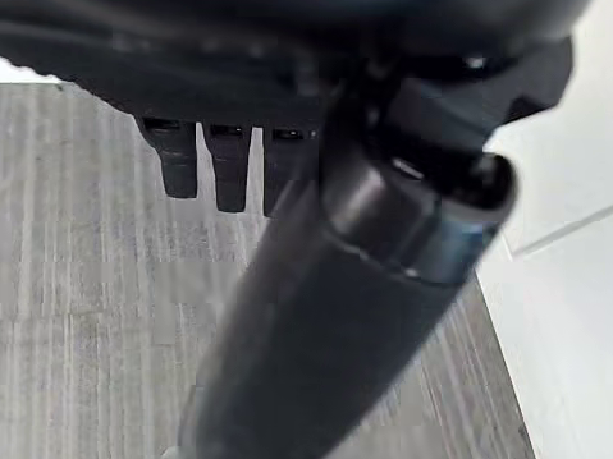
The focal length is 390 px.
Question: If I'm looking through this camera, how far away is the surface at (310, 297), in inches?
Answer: 2.6 in

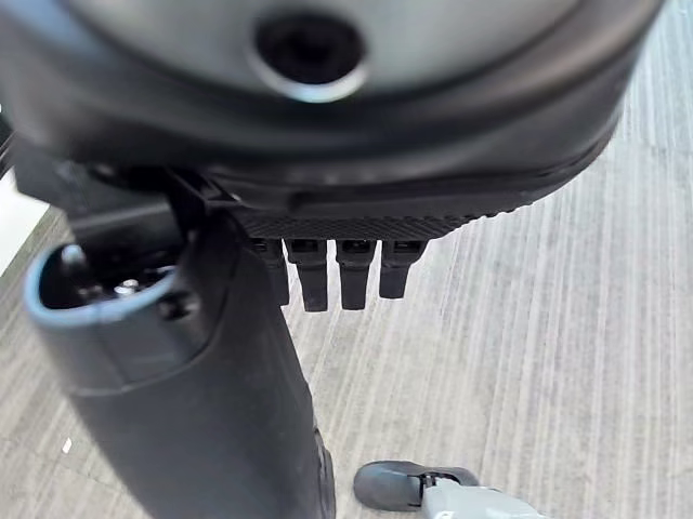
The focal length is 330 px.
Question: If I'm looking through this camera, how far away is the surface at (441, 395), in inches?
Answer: 21.4 in

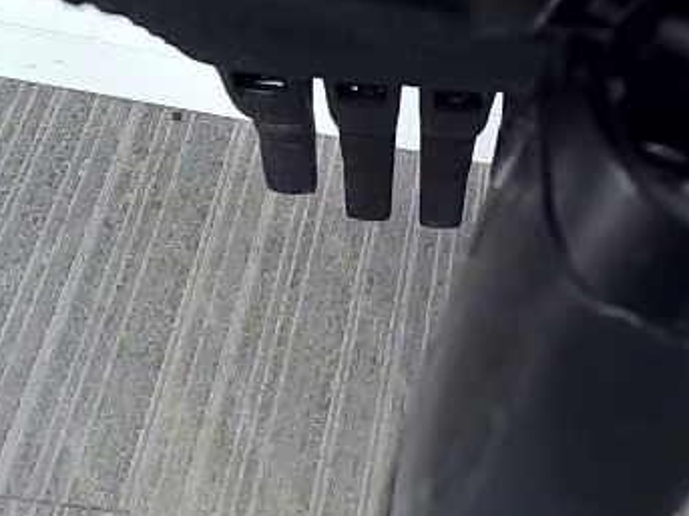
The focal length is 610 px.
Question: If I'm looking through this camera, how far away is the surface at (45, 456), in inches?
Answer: 24.4 in

